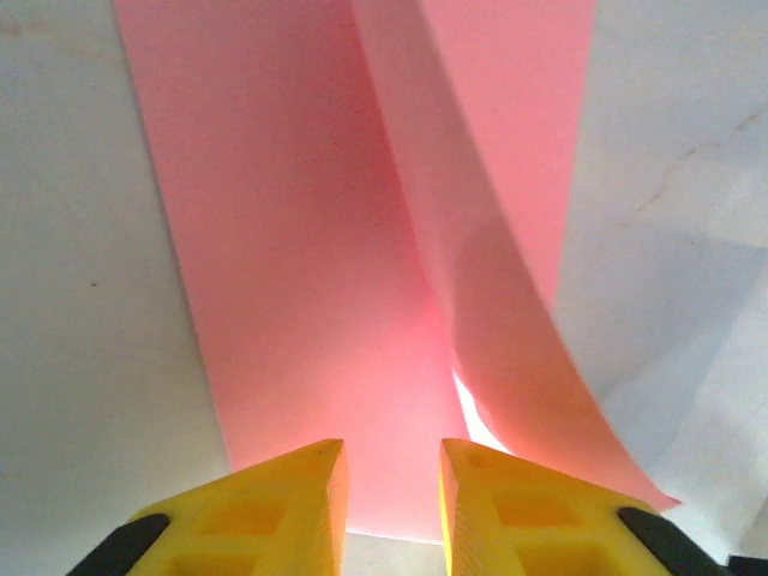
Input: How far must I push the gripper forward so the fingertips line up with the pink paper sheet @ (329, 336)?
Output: Approximately 1.5 cm.
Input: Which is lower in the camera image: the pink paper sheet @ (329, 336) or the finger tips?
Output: The finger tips.
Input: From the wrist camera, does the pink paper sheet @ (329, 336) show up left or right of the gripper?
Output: Left.
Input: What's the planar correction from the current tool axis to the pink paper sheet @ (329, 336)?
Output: 1.3 cm to the left, 2.0 cm up.
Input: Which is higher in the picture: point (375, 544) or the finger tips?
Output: The finger tips.
